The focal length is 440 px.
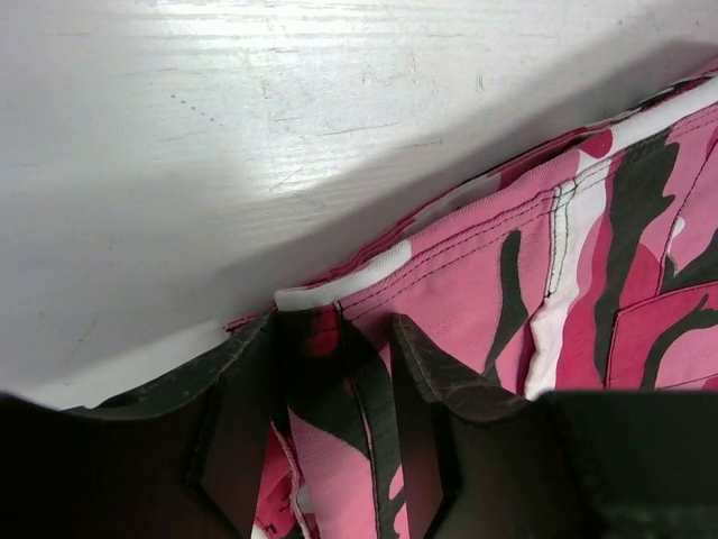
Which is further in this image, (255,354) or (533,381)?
(533,381)

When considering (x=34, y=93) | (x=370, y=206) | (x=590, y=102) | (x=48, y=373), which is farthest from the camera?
(x=590, y=102)

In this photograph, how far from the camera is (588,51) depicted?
18.9cm

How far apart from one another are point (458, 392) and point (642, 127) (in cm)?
15.2

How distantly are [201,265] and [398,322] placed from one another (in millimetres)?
68

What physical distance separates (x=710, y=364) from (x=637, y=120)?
0.617ft

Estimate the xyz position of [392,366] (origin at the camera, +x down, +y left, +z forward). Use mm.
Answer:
(30, -13, 143)

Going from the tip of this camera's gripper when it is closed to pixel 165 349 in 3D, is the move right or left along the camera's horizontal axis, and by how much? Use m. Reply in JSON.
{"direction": "left", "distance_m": 0.059}

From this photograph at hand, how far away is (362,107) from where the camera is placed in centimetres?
15.1

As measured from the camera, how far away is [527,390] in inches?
8.57

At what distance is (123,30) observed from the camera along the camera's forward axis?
0.365 ft

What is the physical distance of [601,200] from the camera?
0.583ft

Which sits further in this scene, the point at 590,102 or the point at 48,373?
the point at 590,102

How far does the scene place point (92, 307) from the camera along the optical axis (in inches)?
5.35

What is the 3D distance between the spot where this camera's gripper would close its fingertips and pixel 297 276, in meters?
0.028

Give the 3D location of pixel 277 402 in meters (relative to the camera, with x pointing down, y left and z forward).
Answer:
(0.042, 0.024, 0.145)

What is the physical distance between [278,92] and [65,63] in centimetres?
5.6

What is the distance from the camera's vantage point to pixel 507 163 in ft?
0.581

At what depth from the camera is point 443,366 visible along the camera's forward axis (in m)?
0.095

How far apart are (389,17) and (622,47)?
12.5 cm

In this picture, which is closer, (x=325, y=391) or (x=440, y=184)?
(x=325, y=391)

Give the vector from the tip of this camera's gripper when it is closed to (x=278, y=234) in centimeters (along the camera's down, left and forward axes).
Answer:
(-3.1, 2.0, 0.7)

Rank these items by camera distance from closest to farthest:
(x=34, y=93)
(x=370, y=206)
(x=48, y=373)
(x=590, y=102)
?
(x=34, y=93), (x=48, y=373), (x=370, y=206), (x=590, y=102)

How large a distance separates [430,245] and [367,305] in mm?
30

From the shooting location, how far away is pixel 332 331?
144mm

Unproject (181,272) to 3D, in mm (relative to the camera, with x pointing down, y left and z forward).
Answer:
(-1, 56, 145)

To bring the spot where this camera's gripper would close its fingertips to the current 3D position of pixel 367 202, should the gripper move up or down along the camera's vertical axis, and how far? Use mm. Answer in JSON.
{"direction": "up", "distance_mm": 44}
